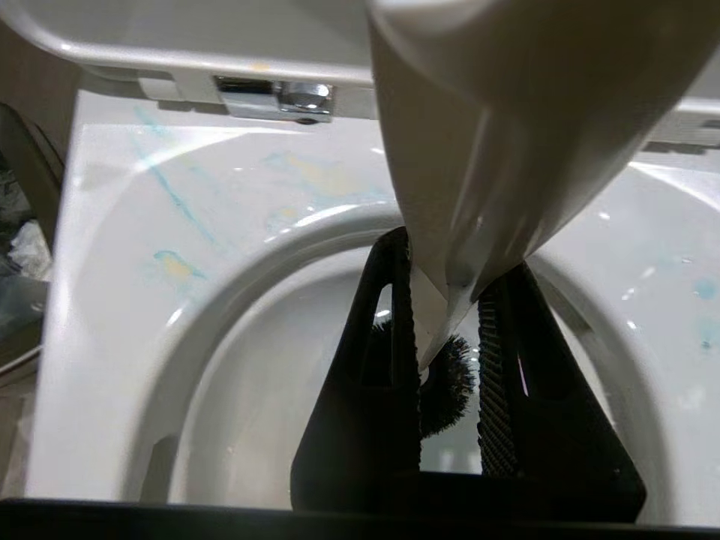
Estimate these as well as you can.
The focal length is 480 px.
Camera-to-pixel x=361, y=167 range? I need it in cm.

27.0 cm

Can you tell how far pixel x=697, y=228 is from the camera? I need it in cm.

25.6 cm

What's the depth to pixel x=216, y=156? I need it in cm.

27.3 cm

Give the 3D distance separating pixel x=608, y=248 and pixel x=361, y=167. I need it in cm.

14.3 cm

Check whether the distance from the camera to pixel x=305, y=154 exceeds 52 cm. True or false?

false

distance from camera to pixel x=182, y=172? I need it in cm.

27.2 cm

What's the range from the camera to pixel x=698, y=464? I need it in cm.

23.6 cm

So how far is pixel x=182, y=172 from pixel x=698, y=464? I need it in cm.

31.4 cm

